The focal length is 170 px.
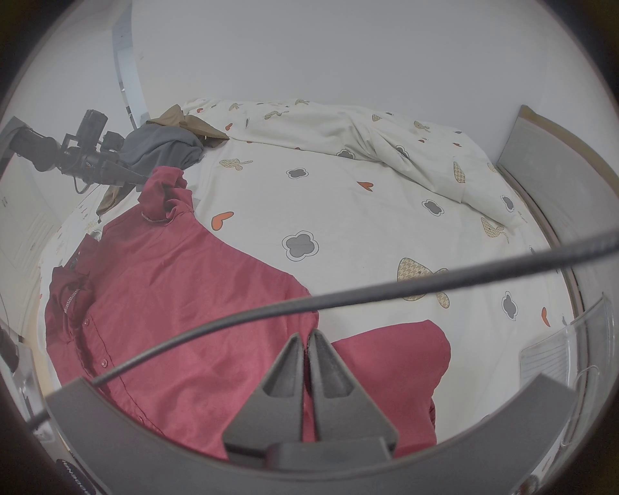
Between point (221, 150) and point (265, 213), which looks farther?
point (221, 150)

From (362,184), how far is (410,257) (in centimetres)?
17.6

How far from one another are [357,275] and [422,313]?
0.279 ft

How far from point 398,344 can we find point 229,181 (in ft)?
1.279

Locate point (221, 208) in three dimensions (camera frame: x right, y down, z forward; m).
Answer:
(-0.152, -0.070, 0.267)

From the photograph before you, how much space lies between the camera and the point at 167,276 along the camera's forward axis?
17.1 cm

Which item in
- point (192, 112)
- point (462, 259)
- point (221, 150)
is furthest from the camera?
point (192, 112)

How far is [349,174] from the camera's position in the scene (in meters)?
0.331

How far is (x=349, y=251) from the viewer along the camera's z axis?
20.8 centimetres

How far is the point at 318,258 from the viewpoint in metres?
0.202

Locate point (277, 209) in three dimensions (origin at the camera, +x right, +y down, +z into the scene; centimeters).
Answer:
(-5.1, -6.2, 26.0)

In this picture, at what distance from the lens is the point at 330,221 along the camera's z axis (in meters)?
0.241

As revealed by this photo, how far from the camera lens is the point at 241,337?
13.6 centimetres

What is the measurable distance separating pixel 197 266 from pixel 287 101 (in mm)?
947

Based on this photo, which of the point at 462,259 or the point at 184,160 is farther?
the point at 184,160

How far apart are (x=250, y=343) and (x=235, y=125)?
804 mm

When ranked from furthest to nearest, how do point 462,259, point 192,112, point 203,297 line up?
point 192,112 > point 462,259 > point 203,297

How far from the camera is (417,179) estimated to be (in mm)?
309

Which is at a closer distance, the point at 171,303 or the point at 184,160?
the point at 171,303

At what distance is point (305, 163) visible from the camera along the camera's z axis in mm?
366

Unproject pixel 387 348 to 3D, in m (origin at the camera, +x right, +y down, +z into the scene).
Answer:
(0.069, 0.090, 0.127)

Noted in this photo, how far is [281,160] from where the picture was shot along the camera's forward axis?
382 mm

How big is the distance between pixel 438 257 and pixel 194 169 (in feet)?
1.879
